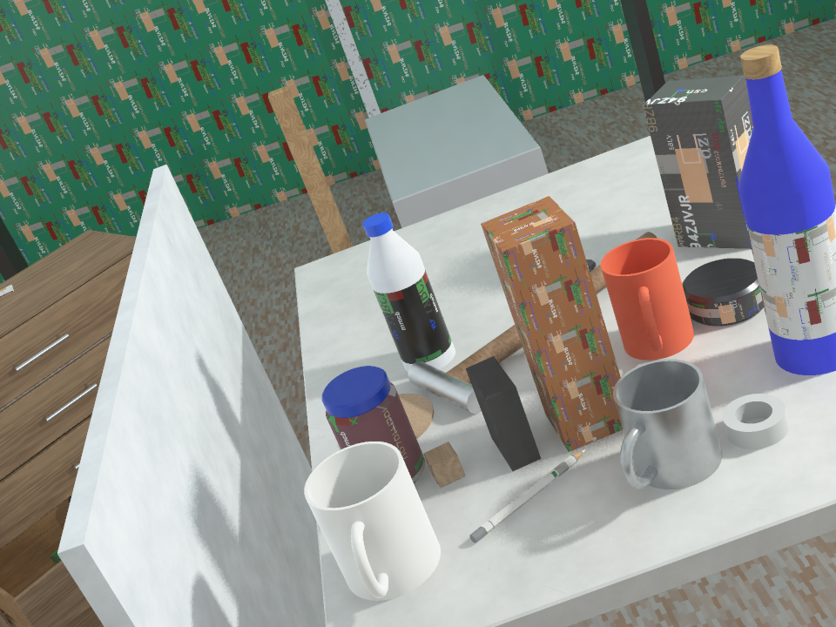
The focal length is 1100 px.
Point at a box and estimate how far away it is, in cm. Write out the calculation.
Position in the image: (503, 413)
Edges: (484, 360), (523, 466)
Size in pixels = √((523 - 484)² + (466 - 360)²) = 113 px
Real size ≈ 10.6 cm
Distance from the camera = focal length × real size / size in pixels = 1100 × 10.6 / 113 = 103.2 cm
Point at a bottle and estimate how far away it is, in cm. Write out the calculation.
Position in the image: (789, 223)
Edges: (761, 45), (817, 374)
Size in pixels = √((817 - 761)² + (374 - 45)²) = 334 px
Real size ≈ 30.6 cm
Distance from the camera = focal length × real size / size in pixels = 1100 × 30.6 / 334 = 100.8 cm
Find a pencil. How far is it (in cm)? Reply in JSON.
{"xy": [525, 497], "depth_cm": 98.3}
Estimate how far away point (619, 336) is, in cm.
117.1
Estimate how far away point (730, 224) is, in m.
1.233
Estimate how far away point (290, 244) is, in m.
4.156
